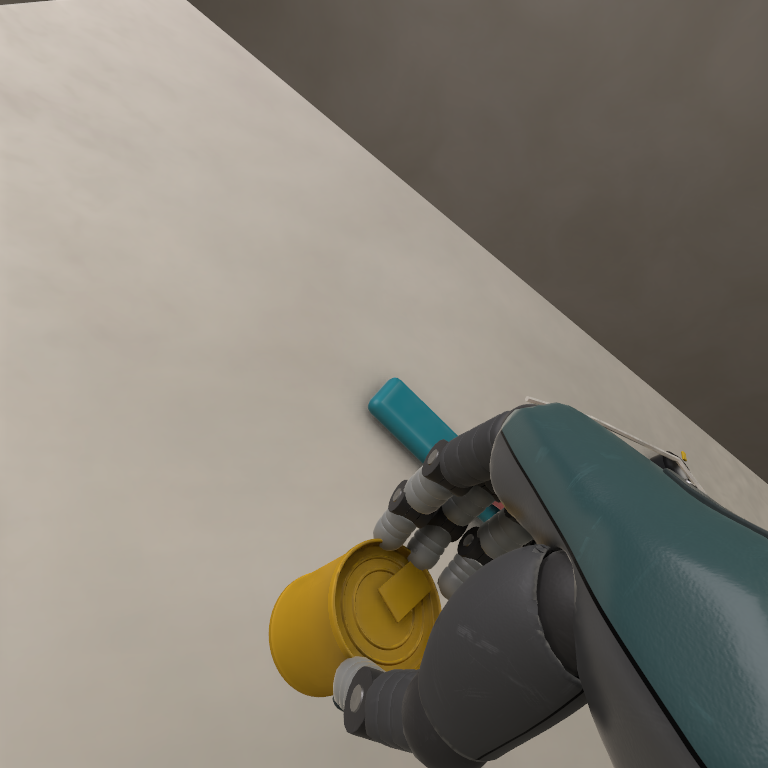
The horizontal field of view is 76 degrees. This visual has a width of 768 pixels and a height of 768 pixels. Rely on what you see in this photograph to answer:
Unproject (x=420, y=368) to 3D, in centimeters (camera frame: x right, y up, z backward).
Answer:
(4.4, 1.9, -58.2)

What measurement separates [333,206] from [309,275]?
0.16m

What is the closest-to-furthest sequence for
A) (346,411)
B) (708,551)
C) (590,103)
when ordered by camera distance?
(708,551) < (346,411) < (590,103)

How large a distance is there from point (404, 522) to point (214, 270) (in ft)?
1.26

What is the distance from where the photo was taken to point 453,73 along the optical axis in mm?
1884

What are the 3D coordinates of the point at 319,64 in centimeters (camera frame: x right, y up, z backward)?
(-26.6, 131.8, -200.5)

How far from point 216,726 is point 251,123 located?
2.216 ft

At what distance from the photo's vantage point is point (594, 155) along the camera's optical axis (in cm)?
191.8

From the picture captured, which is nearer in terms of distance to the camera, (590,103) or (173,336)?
(173,336)

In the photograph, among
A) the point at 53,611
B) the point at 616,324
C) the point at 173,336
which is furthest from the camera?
the point at 616,324

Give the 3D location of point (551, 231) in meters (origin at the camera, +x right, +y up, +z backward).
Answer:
(0.743, 0.676, -2.155)

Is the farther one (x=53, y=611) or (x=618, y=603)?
(x=53, y=611)

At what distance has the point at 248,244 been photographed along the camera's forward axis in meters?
0.53

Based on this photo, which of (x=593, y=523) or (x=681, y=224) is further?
(x=681, y=224)

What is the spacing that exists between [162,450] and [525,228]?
2.12m

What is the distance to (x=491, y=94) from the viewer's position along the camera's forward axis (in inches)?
74.43

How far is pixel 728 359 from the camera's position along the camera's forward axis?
2287 mm

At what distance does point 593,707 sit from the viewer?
7.6 centimetres

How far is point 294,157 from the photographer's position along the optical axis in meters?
0.68

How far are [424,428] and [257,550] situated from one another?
209 millimetres

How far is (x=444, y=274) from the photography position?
2.393 ft

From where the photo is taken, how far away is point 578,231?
6.957 ft

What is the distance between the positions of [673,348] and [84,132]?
2505 millimetres
